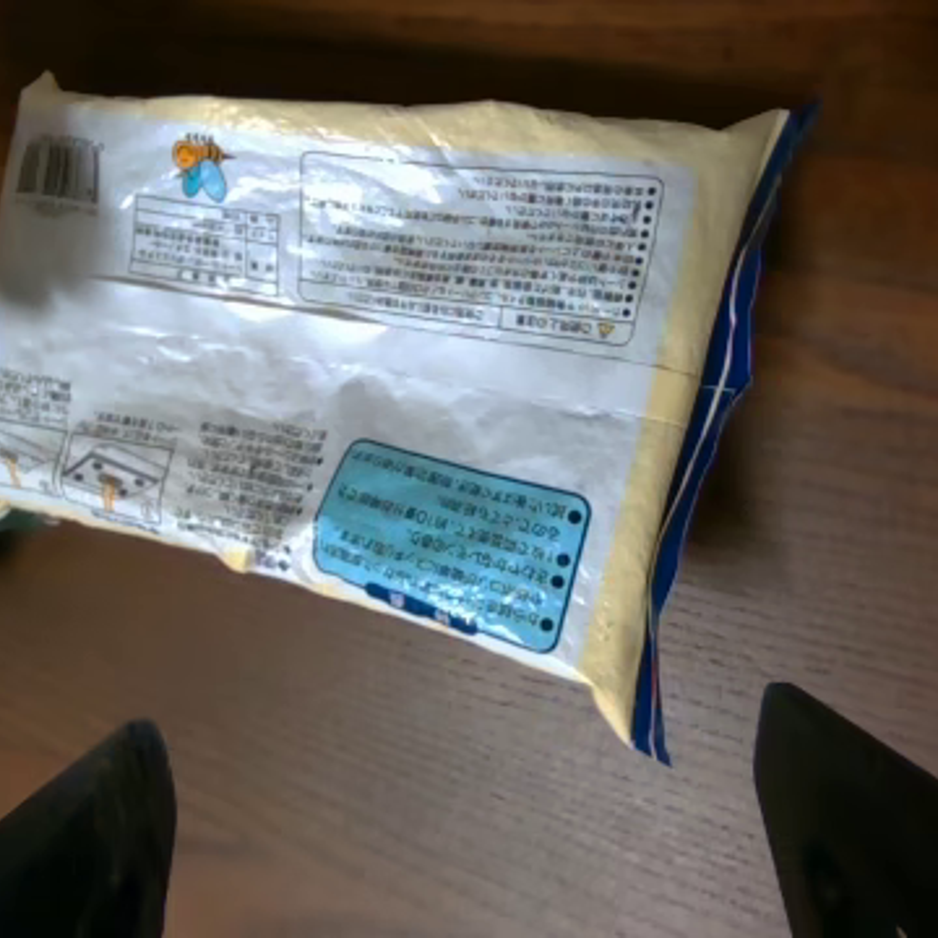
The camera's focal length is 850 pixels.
For a straight-on approach to the packet, what lateral and vertical repositioning does the gripper need first (cm)?
1.6 centimetres to the left, 1.1 centimetres up.
Looking at this frame, should the TCP go left to align with the barcode?
1. Yes
2. No
1. Yes
Ignoring left-right and up-down, how far ahead of the fingers along the gripper's axis is the packet?
1. 7.0 centimetres
2. 10.8 centimetres
2. 10.8 centimetres
How far is the barcode in front of your fingers, counting only the gripper's forward direction?
1. 14.3 centimetres
2. 3.4 centimetres
3. 7.0 centimetres
1. 14.3 centimetres
